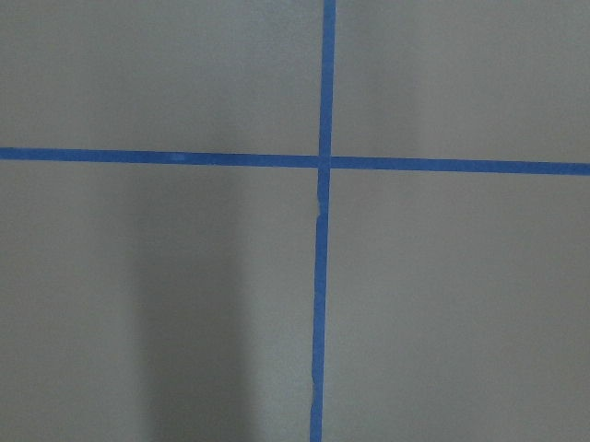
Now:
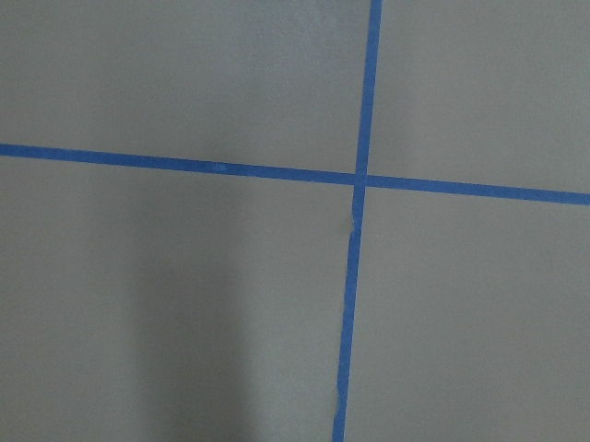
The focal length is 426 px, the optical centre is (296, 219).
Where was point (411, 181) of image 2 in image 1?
[377, 160]
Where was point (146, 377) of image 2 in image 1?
[117, 374]
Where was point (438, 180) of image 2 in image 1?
[405, 158]
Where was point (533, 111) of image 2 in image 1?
[502, 79]
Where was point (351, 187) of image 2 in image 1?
[315, 170]
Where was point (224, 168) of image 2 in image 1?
[183, 157]
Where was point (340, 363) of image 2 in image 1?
[314, 351]
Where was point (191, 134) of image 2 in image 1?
[147, 125]
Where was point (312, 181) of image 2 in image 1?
[275, 166]
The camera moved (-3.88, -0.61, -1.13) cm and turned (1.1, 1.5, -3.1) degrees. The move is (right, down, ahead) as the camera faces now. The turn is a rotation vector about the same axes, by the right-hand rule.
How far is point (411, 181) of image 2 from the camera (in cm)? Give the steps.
Same point in image 1: (377, 160)
Lens distortion: small
Without the rotation = (377, 160) rotated by (-1.1, -1.5, 3.1) degrees = (368, 173)
Disparity in x = 368 - 411 = -43 px
Pixels from centre = 368 - 296 = 72 px
Depth = (focal length * move right - pixels from centre * move ahead) / disparity = (426 * (-3.88) - 72 * (-1.13)) / (-43) = (-1652.88 - (-81.36)) / (-43) = -1571.52 / (-43) = 36.5 cm
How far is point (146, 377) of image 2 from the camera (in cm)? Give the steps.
Same point in image 1: (117, 374)
Lens distortion: small
Without the rotation = (117, 374) rotated by (-1.1, -1.5, 3.1) degrees = (94, 375)
Disparity in x = 94 - 146 = -52 px
Pixels from centre = 94 - 296 = -202 px
Depth = (focal length * move right - pixels from centre * move ahead) / disparity = (426 * (-3.88) - (-202) * (-1.13)) / (-52) = (-1652.88 - 228.26) / (-52) = -1881.14 / (-52) = 36.2 cm
